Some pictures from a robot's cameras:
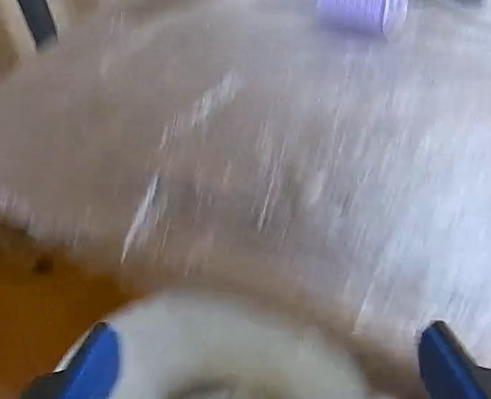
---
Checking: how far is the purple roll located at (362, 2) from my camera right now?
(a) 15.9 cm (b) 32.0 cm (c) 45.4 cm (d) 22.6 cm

b

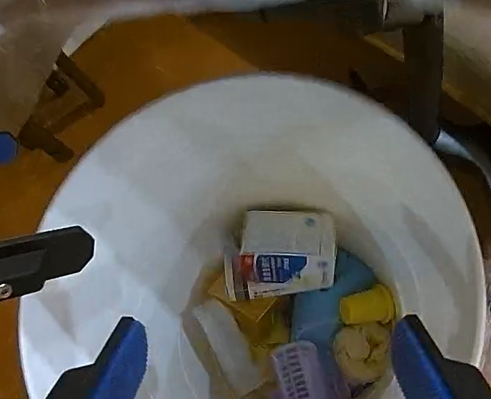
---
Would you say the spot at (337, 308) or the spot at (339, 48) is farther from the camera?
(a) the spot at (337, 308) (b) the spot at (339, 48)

b

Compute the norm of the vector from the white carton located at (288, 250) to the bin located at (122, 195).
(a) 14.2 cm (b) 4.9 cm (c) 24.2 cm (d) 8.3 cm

a

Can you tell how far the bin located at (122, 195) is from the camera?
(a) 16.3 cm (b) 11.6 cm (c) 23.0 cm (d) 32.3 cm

d

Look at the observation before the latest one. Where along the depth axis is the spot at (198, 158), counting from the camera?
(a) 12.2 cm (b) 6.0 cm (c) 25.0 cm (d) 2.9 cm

c

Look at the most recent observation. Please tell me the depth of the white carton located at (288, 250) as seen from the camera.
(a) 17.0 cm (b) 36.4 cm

b

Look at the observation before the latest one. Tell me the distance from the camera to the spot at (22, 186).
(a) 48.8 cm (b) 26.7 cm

b

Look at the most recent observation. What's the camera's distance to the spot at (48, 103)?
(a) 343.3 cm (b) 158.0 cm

b

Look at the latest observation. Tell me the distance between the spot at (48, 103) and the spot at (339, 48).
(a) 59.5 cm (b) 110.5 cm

b

